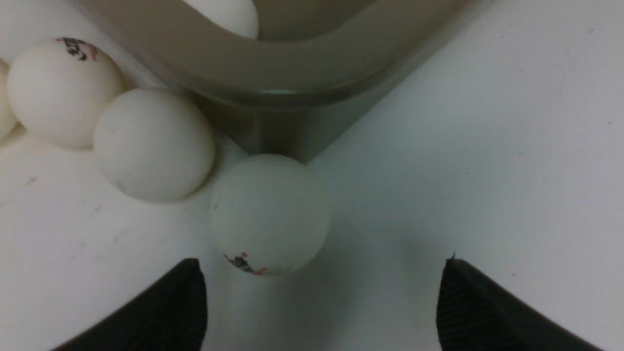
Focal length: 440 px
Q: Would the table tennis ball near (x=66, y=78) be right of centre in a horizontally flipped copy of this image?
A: yes
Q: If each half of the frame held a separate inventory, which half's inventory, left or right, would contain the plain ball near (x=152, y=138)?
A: left
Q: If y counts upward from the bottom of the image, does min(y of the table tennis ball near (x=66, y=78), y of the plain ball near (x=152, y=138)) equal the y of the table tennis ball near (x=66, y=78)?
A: no
